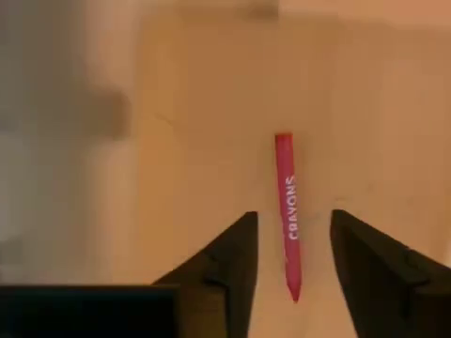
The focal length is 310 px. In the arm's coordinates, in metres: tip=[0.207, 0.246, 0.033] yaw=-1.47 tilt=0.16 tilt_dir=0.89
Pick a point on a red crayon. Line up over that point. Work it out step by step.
Red crayon: at (287, 211)
Spot straight below the gripper: (295, 197)
Offset right in the picture ≈ -0.004 m
Offset up in the picture ≈ -0.007 m
Picture right, in the arm's axes = (cos(yaw), sin(yaw)) = (cos(-1.47), sin(-1.47)) = (0.101, -0.995)
Picture up, in the arm's axes = (-sin(yaw), cos(yaw)) = (0.995, 0.101)
Move = offset right × picture right + offset up × picture up = -0.004 × (0.101, -0.995) + (-0.007) × (0.995, 0.101) = (-0.007, 0.003) m
Goal = tip + move = (0.207, 0.246) + (-0.007, 0.003) = (0.200, 0.249) m
Length of the move = √((-0.007)² + 0.003²) = 0.008 m
Lined up already (within 0.02 m)? 0.008 < 0.02, so yes
